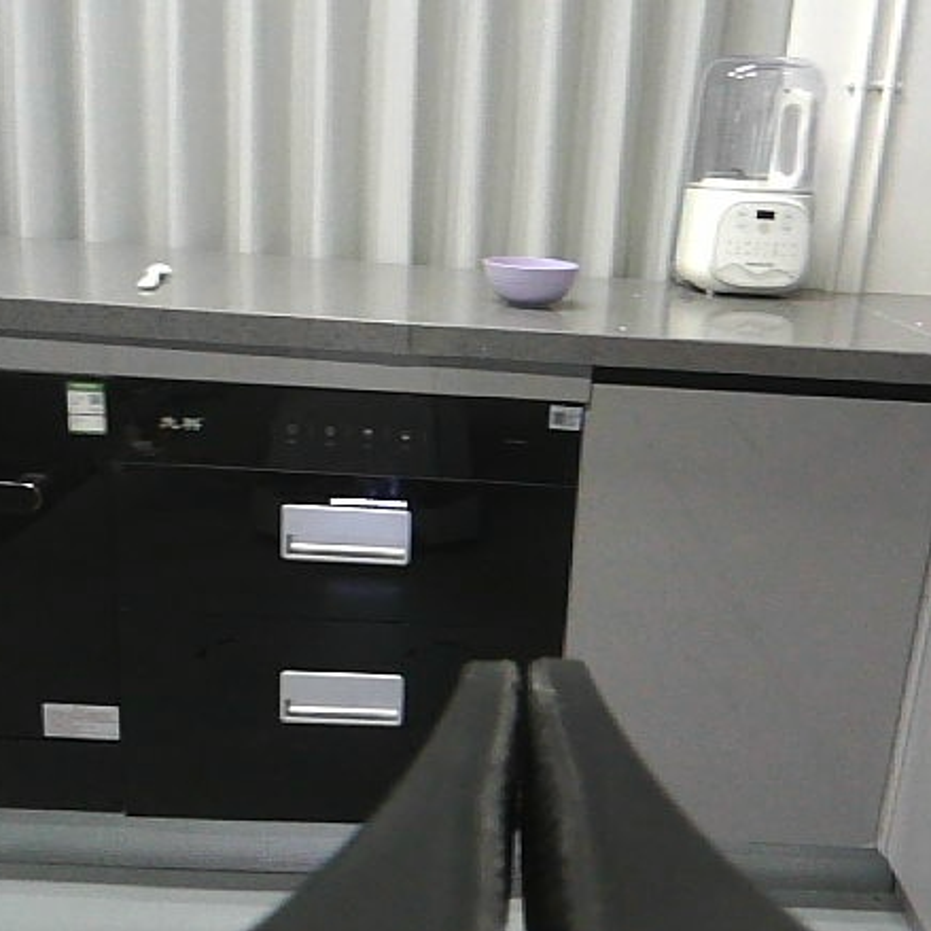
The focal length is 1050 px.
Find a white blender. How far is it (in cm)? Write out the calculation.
Position in the image: (747, 196)
Opposite edges: (739, 292), (758, 57)
Apparent span = sqrt((758 - 739)^2 + (292 - 57)^2) = 236 px
Actual span ≈ 36.1 cm
Distance = focal length * actual span / apparent span = 1050 * 36.1 / 236 = 160.6 cm
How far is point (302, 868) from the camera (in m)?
1.51
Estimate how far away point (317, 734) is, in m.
1.44
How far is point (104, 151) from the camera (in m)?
1.83
